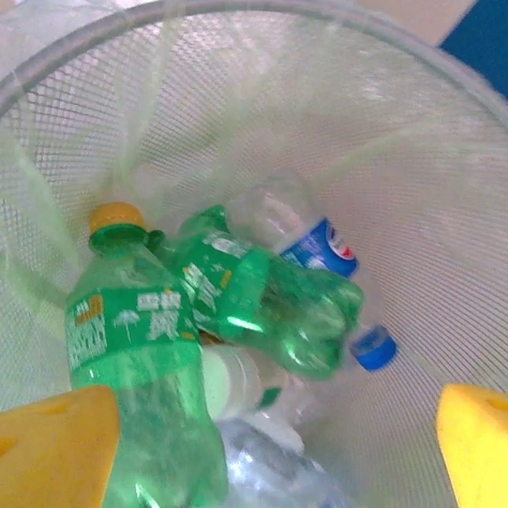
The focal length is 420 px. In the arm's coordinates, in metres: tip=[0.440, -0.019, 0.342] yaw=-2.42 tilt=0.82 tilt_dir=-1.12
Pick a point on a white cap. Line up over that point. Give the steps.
White cap: pixel (233, 385)
Going straight down, the gripper lands at: (211, 401)
Error right in the image ≈ 0.014 m
Error up in the image ≈ 0.008 m
Image right, in the arm's axes = (cos(yaw), sin(yaw)) = (cos(-2.42), sin(-2.42)) = (-0.751, -0.661)
Image up, in the arm's axes = (-sin(yaw), cos(yaw)) = (0.661, -0.751)
Move = error right × image right + error up × image up = 0.014 × (-0.751, -0.661) + 0.008 × (0.661, -0.751) = (-0.005, -0.015) m
Target = tip + move = (0.440, -0.019) + (-0.005, -0.015) = (0.435, -0.034) m
Distance to move = √((-0.005)² + (-0.015)²) = 0.016 m
Lined up already (within 0.02 m)? 0.016 < 0.02, so yes
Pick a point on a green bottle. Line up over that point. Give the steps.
Green bottle: pixel (133, 333)
Going straight down, the gripper lands at: (211, 401)
Error right in the image ≈ -0.037 m
Error up in the image ≈ 0.028 m
Image right, in the arm's axes = (cos(yaw), sin(yaw)) = (cos(-2.42), sin(-2.42)) = (-0.751, -0.661)
Image up, in the arm's axes = (-sin(yaw), cos(yaw)) = (0.661, -0.751)
Move = error right × image right + error up × image up = -0.037 × (-0.751, -0.661) + 0.028 × (0.661, -0.751) = (0.046, 0.003) m
Target = tip + move = (0.440, -0.019) + (0.046, 0.003) = (0.486, -0.016) m
Distance to move = √(0.046² + 0.003²) = 0.046 m
Lined up already (within 0.02 m)? 0.046 ≥ 0.02, so no
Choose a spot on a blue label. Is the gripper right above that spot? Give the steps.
Blue label: pixel (320, 250)
Going straight down, the gripper lands at: (211, 401)
Error right in the image ≈ 0.071 m
Error up in the image ≈ 0.091 m
Image right, in the arm's axes = (cos(yaw), sin(yaw)) = (cos(-2.42), sin(-2.42)) = (-0.751, -0.661)
Image up, in the arm's axes = (-sin(yaw), cos(yaw)) = (0.661, -0.751)
Move = error right × image right + error up × image up = 0.071 × (-0.751, -0.661) + 0.091 × (0.661, -0.751) = (0.007, -0.115) m
Target = tip + move = (0.440, -0.019) + (0.007, -0.115) = (0.447, -0.134) m
Distance to move = √(0.007² + (-0.115)²) = 0.115 m
Lined up (within 0.02 m)? 0.115 ≥ 0.02, so no
